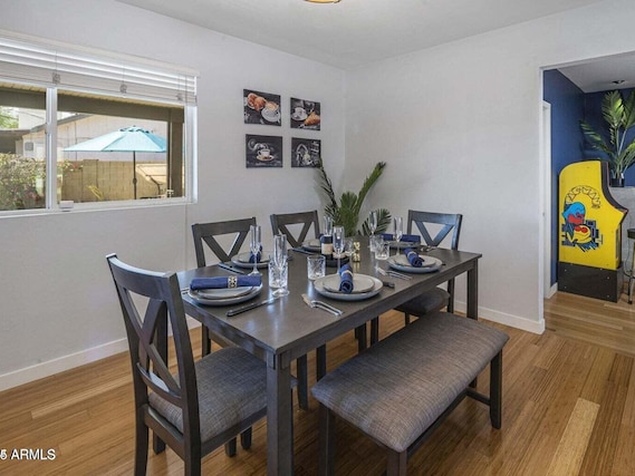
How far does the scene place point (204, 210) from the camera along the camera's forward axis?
3175 millimetres

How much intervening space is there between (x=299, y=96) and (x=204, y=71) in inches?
41.1

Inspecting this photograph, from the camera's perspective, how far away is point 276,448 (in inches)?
47.5

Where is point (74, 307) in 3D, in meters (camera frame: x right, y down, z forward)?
(-1.65, 0.47, 2.61)

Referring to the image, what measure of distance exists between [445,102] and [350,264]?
2225 millimetres

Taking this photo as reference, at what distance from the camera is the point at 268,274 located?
186 centimetres

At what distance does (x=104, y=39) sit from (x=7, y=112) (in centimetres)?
76

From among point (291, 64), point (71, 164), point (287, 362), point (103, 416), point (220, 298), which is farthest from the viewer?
point (291, 64)

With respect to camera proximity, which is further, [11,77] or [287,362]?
[11,77]

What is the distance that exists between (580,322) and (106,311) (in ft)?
12.8

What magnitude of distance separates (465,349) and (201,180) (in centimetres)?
240

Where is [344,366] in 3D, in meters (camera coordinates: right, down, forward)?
(0.12, 0.55, 1.59)

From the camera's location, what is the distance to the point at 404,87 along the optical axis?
375cm

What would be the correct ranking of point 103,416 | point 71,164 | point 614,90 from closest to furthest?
point 103,416 < point 71,164 < point 614,90

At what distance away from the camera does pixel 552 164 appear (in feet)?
12.6

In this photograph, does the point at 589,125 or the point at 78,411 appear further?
the point at 589,125

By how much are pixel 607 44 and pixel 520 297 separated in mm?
1982

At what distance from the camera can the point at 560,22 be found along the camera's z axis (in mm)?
2714

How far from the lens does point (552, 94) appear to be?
368 cm

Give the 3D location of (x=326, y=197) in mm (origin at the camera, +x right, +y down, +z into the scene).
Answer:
(106, -459, 4253)

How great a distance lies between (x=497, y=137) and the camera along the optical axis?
10.3 feet

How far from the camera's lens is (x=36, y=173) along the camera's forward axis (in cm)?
248

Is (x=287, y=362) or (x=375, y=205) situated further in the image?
(x=375, y=205)
